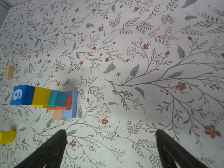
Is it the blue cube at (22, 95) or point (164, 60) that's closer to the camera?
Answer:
The blue cube at (22, 95)
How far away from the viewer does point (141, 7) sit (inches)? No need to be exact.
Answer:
10 in
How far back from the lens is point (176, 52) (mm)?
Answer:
192 mm
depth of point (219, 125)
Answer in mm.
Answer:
148 mm
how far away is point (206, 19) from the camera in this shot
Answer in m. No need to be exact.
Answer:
0.19 m
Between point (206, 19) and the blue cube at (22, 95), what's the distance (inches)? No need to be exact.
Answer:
14 in
